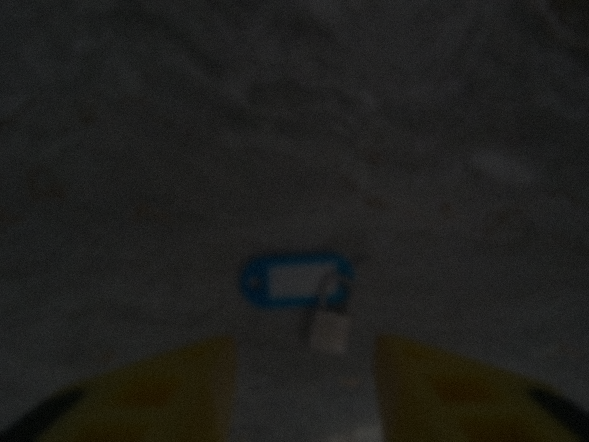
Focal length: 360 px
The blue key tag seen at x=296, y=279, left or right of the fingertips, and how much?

left 0.3 cm

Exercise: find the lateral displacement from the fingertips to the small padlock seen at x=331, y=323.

right 1.2 cm

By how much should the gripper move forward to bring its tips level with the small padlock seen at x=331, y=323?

5.2 cm

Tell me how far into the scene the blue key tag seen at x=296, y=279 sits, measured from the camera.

15.6 cm

